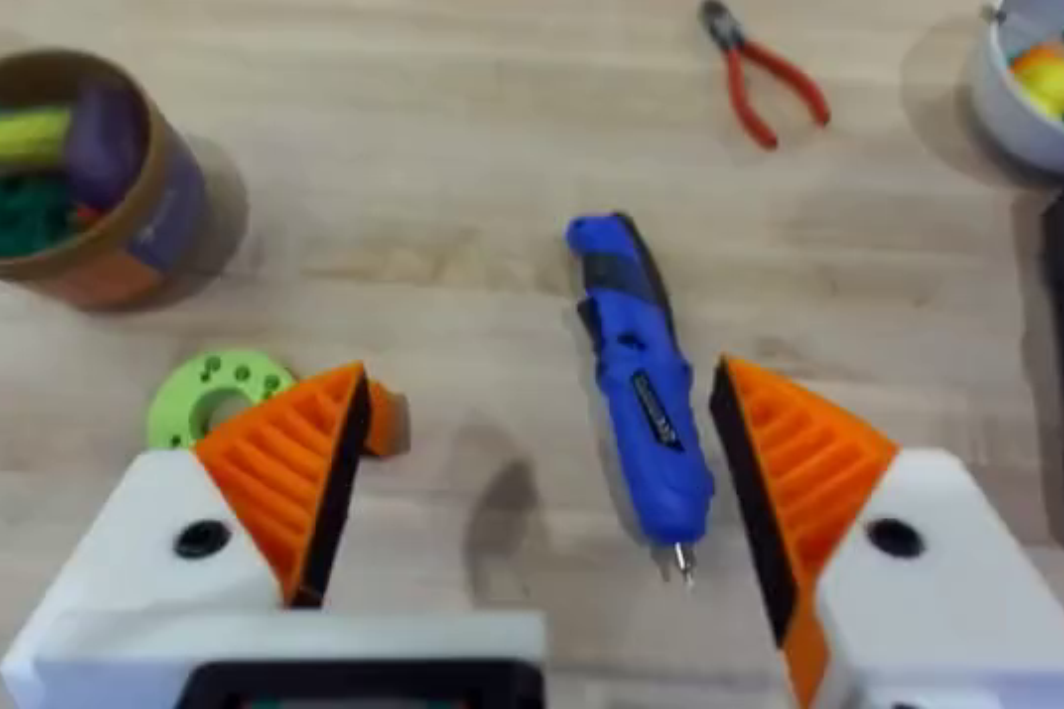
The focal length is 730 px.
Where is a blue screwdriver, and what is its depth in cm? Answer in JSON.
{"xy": [626, 310], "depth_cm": 42.3}
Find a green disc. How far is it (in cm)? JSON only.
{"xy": [229, 372], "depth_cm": 43.0}
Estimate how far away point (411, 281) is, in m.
0.471
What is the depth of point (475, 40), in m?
0.535
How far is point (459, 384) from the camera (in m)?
0.448
